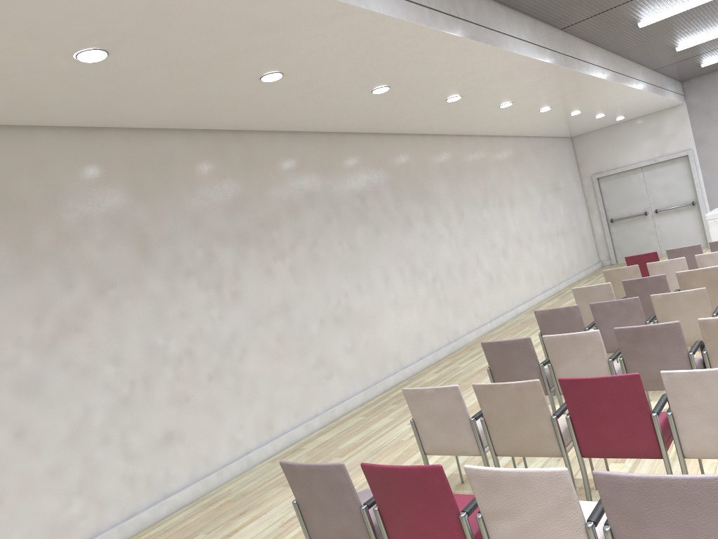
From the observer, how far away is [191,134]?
648 centimetres

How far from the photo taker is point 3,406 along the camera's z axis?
464 cm

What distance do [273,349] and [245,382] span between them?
1.79ft

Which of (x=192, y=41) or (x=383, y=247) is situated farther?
(x=383, y=247)

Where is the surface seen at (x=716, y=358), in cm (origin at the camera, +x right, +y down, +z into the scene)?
(243, 60, 423)

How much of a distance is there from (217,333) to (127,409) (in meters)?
1.20

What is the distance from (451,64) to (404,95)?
0.95 meters

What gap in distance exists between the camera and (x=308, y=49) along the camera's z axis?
16.0 feet

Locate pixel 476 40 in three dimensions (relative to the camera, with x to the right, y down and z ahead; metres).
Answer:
(1.09, -2.12, 5.74)

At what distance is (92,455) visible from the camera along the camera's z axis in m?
5.10

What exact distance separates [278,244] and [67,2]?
4.12m

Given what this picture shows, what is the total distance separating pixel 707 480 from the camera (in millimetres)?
2025

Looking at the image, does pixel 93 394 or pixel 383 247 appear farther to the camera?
pixel 383 247

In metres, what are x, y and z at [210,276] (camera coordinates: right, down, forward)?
(-1.52, 0.06, 6.36)

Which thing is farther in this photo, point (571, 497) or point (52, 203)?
point (52, 203)

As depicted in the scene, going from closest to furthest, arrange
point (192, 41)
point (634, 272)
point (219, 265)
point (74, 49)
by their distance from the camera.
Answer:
point (74, 49), point (192, 41), point (219, 265), point (634, 272)

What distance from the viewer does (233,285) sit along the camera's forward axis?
6.57 m

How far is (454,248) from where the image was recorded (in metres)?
10.5

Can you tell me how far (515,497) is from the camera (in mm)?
2488

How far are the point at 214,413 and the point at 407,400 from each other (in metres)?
2.60

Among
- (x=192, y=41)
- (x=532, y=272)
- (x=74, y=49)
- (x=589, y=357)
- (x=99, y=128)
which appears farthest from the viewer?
(x=532, y=272)

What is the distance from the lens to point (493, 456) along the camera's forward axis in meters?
4.00

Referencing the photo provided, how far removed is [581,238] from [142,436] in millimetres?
12873
